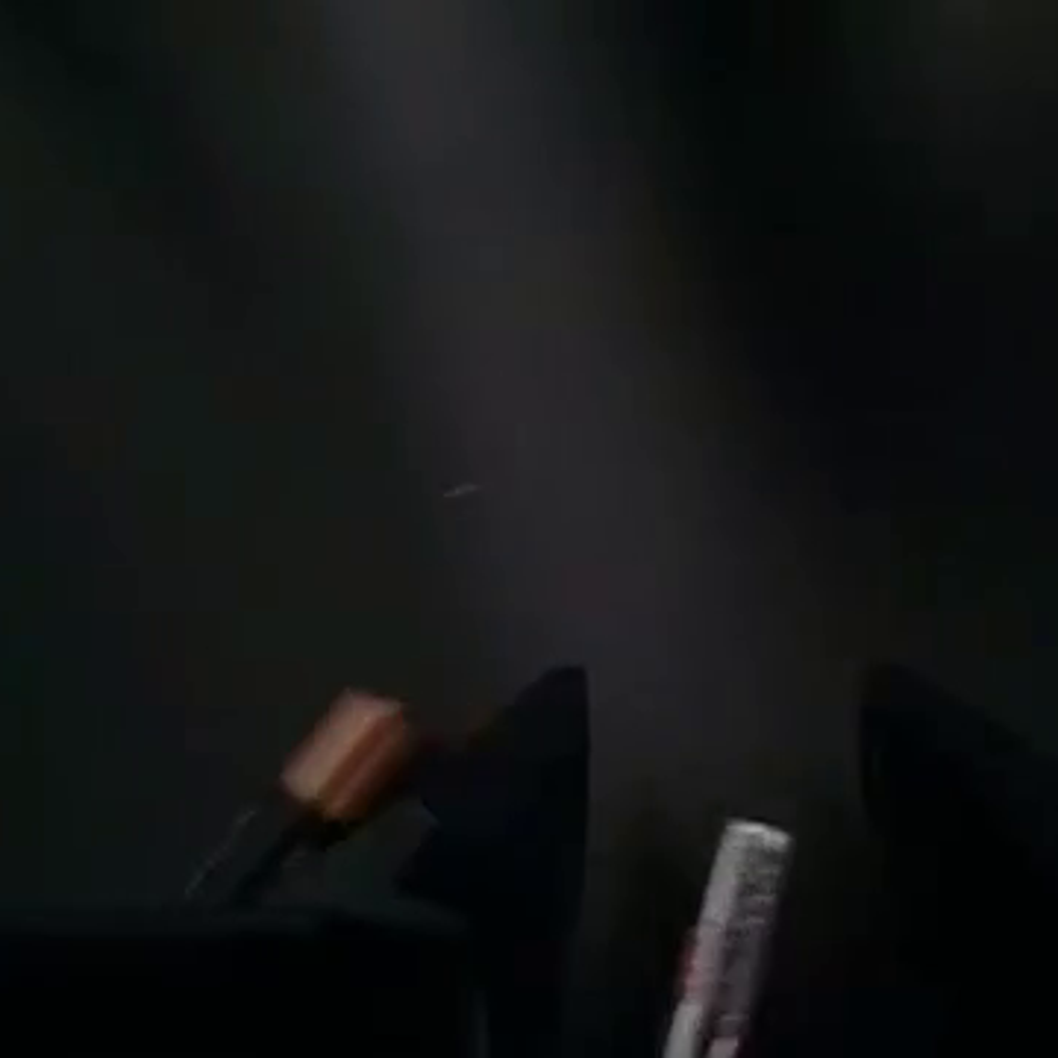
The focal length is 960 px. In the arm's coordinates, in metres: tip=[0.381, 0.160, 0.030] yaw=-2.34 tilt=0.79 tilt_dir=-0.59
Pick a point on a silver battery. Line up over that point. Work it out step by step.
Silver battery: at (733, 912)
Going straight down, the gripper lands at: (731, 758)
Gap right in the image ≈ -0.001 m
Gap up in the image ≈ -0.022 m
Image right, in the arm's axes = (cos(yaw), sin(yaw)) = (cos(-2.34), sin(-2.34)) = (-0.696, -0.718)
Image up, in the arm's axes = (-sin(yaw), cos(yaw)) = (0.718, -0.696)
Move = gap right × image right + gap up × image up = -0.001 × (-0.696, -0.718) + (-0.022) × (0.718, -0.696) = (-0.015, 0.016) m
Target = tip + move = (0.381, 0.160) + (-0.015, 0.016) = (0.366, 0.176) m
Length of the move = √((-0.015)² + 0.016²) = 0.022 m
Lined up to begin with (within 0.02 m)? 0.022 ≥ 0.02, so no
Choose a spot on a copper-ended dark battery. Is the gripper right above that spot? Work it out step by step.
Copper-ended dark battery: at (339, 753)
Going straight down, the gripper lands at: (731, 758)
Gap right in the image ≈ -0.057 m
Gap up in the image ≈ 0.000 m
Image right, in the arm's axes = (cos(yaw), sin(yaw)) = (cos(-2.34), sin(-2.34)) = (-0.696, -0.718)
Image up, in the arm's axes = (-sin(yaw), cos(yaw)) = (0.718, -0.696)
Move = gap right × image right + gap up × image up = -0.057 × (-0.696, -0.718) + 0.000 × (0.718, -0.696) = (0.040, 0.041) m
Target = tip + move = (0.381, 0.160) + (0.040, 0.041) = (0.421, 0.201) m
Length of the move = √(0.040² + 0.041²) = 0.057 m
Lined up (within 0.02 m)? 0.057 ≥ 0.02, so no
